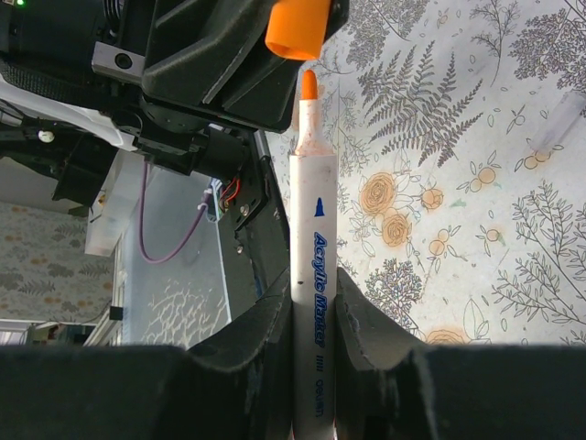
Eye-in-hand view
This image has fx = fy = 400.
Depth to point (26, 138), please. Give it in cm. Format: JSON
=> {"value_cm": 130.3}
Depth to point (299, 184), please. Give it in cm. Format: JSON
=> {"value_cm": 10.2}
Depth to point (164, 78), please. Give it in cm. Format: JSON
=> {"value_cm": 13.7}
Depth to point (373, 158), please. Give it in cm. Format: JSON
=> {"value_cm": 35.9}
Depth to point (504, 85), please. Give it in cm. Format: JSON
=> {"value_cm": 27.1}
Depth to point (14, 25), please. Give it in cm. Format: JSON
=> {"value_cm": 19.9}
